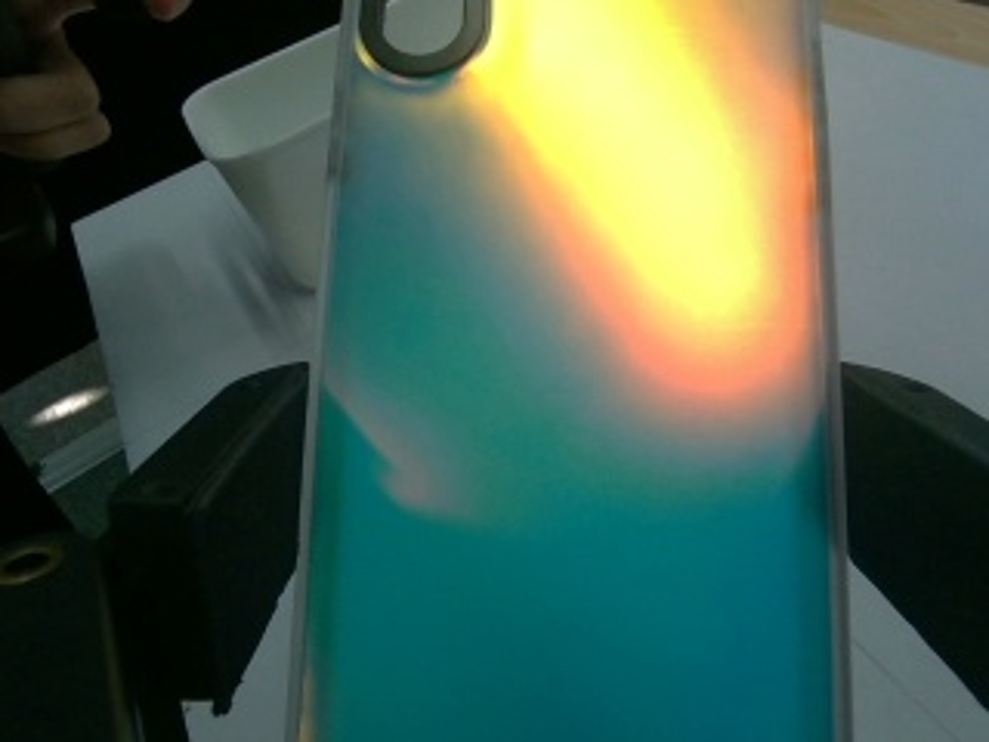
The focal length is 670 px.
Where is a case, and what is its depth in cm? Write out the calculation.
Location: (579, 465)
Edges: (316, 371), (839, 371)
Size in pixels = 839 - 316 = 523 px
Actual size ≈ 6.3 cm
Distance = focal length × actual size / size in pixels = 670 × 6.3 / 523 = 8.1 cm
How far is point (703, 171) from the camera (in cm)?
8.3
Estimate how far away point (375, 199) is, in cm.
8.3
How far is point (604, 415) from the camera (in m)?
0.078
